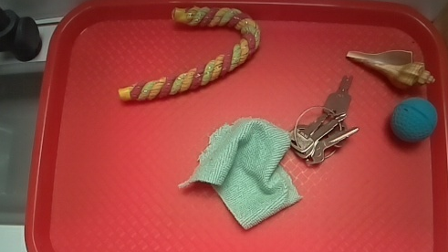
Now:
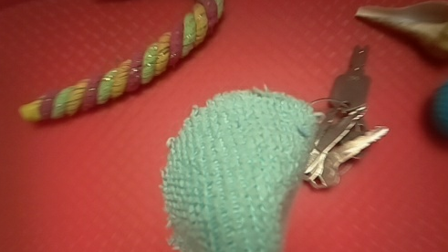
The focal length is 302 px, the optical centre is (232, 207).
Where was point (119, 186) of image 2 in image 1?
[176, 150]
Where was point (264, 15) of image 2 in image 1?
[284, 50]
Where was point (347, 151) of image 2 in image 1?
[331, 141]
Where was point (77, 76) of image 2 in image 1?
[156, 75]
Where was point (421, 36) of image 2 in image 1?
[388, 72]
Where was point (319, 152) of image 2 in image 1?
[313, 140]
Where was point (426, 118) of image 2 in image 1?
[388, 127]
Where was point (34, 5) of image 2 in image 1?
[131, 23]
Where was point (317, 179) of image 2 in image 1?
[310, 158]
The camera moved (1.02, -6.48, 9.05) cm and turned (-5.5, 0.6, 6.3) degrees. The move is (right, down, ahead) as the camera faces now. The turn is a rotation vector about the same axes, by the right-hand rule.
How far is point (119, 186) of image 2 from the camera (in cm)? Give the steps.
Match in image 1: (176, 150)
Lens distortion: small
Without the rotation = (176, 150) rotated by (5.5, -0.6, -6.3) degrees = (164, 126)
Parallax in y = 126 − 186 = -60 px
Pixels from centre = 126 − 207 = -81 px
Depth = (focal length × move down − pixels from centre × move ahead) ÷ parallax = (302 × (-6.48) − (-81) × 9.05) ÷ (-60) = (-1956.96 − (-733.05)) ÷ (-60) = -1223.91 ÷ (-60) = 20.4 cm
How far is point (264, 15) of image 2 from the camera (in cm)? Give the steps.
Match in image 1: (284, 50)
Lens distortion: too large to triangulate
Depth by eye ≈ 20.1 cm
